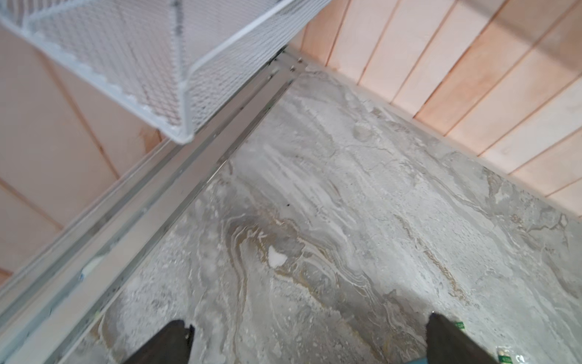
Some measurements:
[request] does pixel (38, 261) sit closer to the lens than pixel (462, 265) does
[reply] yes
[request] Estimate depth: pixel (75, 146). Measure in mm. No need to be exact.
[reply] 240 mm
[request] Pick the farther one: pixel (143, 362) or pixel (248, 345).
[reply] pixel (248, 345)
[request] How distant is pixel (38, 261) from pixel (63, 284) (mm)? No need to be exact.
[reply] 42 mm
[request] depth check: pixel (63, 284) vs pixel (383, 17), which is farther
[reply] pixel (383, 17)
